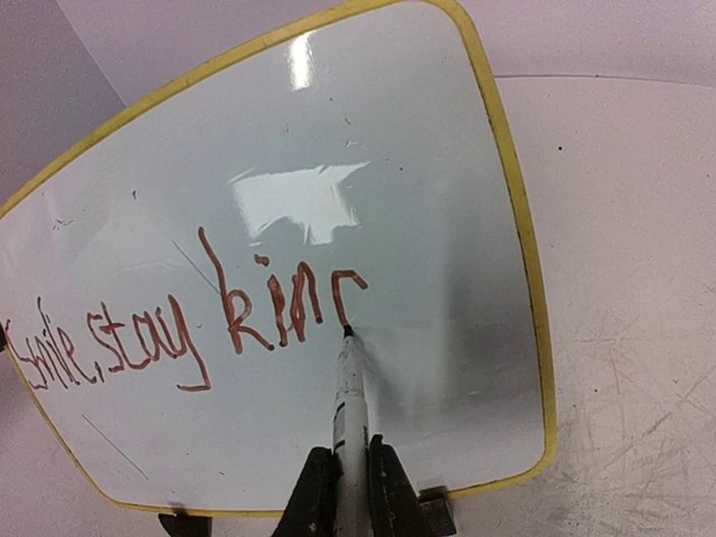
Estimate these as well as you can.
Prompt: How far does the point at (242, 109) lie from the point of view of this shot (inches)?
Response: 4.6 inches

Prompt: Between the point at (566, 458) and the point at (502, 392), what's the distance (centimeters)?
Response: 9.3 centimeters

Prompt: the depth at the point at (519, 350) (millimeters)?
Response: 128 millimeters

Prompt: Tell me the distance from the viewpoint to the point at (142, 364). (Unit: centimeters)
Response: 16.0 centimeters

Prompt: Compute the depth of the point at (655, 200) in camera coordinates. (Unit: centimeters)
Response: 24.7 centimeters

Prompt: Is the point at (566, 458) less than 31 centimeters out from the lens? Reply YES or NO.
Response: YES

